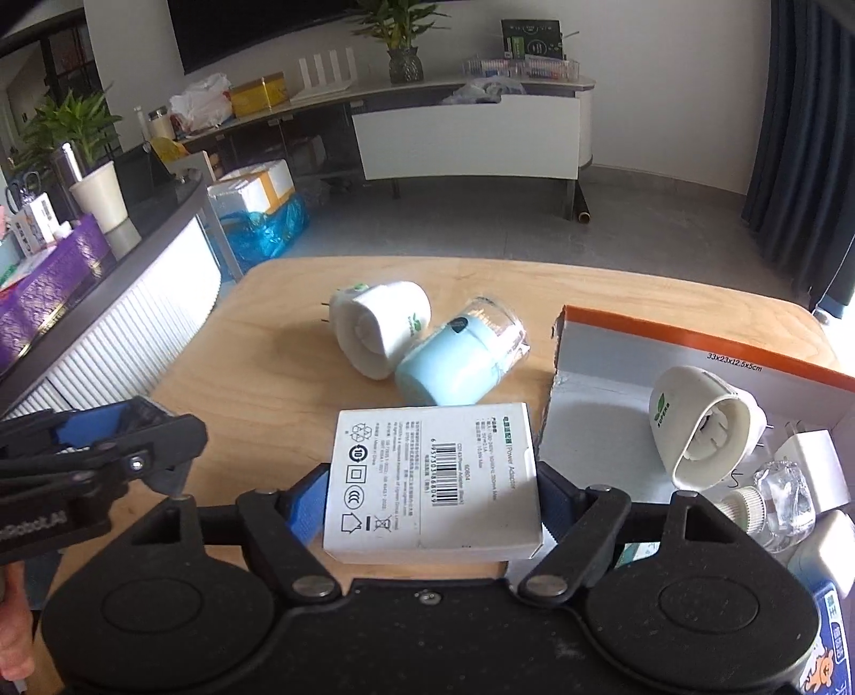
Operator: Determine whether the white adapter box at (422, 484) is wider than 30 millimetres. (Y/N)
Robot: Y
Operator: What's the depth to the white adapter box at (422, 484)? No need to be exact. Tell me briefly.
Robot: The white adapter box at (422, 484) is at a depth of 118 millimetres.
